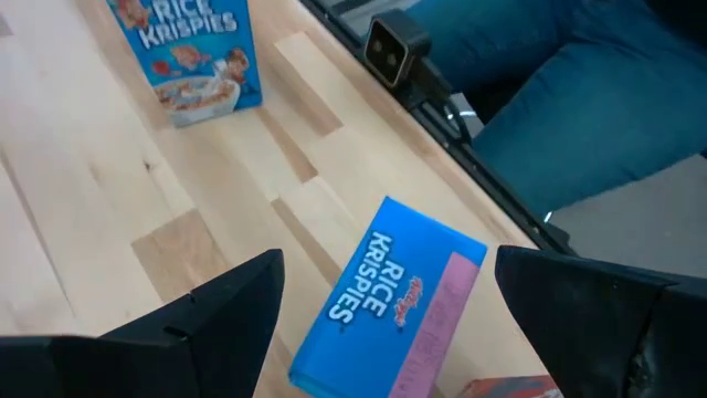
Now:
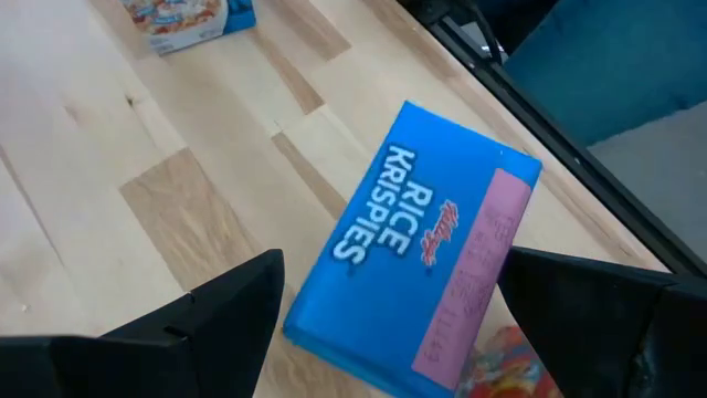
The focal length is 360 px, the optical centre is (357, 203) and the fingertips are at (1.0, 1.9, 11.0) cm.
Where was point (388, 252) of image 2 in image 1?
[369, 315]
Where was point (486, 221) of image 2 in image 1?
[444, 293]
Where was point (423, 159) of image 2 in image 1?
[398, 244]
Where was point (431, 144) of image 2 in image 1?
[404, 231]
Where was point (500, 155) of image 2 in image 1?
[455, 241]
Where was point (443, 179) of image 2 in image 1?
[412, 259]
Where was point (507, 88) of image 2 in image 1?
[476, 165]
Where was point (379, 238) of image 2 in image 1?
[363, 303]
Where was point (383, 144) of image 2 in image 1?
[368, 230]
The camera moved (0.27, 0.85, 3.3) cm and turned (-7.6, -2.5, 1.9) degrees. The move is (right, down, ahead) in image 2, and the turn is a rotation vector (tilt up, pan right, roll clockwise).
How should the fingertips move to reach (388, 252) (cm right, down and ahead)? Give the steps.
Match in image 1: (369, 315)
Lens distortion: small
Corrected for the turn = (369, 315) rotated by (7.6, 2.5, -1.9) degrees = (387, 264)
Shift in y = 264 - 252 = 12 px
Pixels from centre = 264 - 203 = 61 px
Depth = (focal length * move down - pixels from centre * move ahead) / shift = (360 * 0.85 - 61 * 3.3) / 12 = (306 - 201.3) / 12 = 104.7 / 12 = 8.7 cm
Right of the camera = (x - centre x) * depth / focal length = (388 - 357) * 8.7 / 360 = 0.7 cm
Down from the camera = (y - centre y) * depth / focal length = (252 - 203) * 8.7 / 360 = 1.2 cm
Offset = (right, down, depth) - fingertips = (0.7, 1.2, 8.7) - (1.0, 1.9, 11.0) = (-0.3, -0.7, -2.3) cm
Between the fingers? maybe
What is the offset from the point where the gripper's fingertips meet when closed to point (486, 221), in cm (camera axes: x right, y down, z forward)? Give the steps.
Match in image 1: (444, 293)
Lens distortion: small
Corrected for the turn = (444, 293) rotated by (7.6, 2.5, -1.9) degrees = (461, 241)
Shift in x = 461 - 486 = -25 px
Pixels from centre = 461 - 357 = 104 px
Depth = (focal length * move right - pixels from centre * move ahead) / shift = (360 * 0.27 - 104 * 3.3) / (-25) = (97.2 - 343.2) / (-25) = -246 / (-25) = 9.8 cm
Right of the camera = (x - centre x) * depth / focal length = (486 - 357) * 9.8 / 360 = 3.5 cm
Down from the camera = (y - centre y) * depth / focal length = (221 - 203) * 9.8 / 360 = 0.5 cm
Offset = (right, down, depth) - fingertips = (3.5, 0.5, 9.8) - (1.0, 1.9, 11.0) = (2.5, -1.4, -1.2) cm
Between the fingers? maybe
